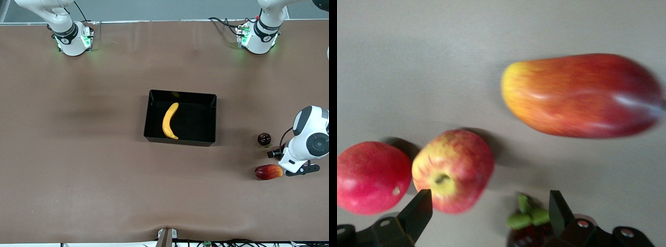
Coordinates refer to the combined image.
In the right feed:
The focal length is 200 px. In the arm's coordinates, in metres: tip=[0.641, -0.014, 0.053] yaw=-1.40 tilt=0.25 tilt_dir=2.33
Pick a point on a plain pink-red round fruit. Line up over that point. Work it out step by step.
Plain pink-red round fruit: pixel (372, 177)
Spot straight below the gripper: (504, 170)
Gap right in the picture ≈ -0.116 m
Gap up in the picture ≈ 0.011 m (measured in the arm's xy plane; from this camera angle, the point appears below the landing spot)
Picture right, in the arm's axes = (cos(yaw), sin(yaw)) = (cos(-1.40), sin(-1.40)) = (0.170, -0.985)
Picture up, in the arm's axes = (-sin(yaw), cos(yaw)) = (0.985, 0.170)
Move = gap right · picture right + gap up · picture up = -0.116 · (0.170, -0.985) + 0.011 · (0.985, 0.170) = (-0.009, 0.116) m
Goal = tip + move = (0.641, -0.014) + (-0.009, 0.116) = (0.632, 0.102) m
Length of the move = √((-0.009)² + 0.116²) = 0.116 m
Lined up to begin with (within 0.02 m)? 0.116 ≥ 0.02, so no
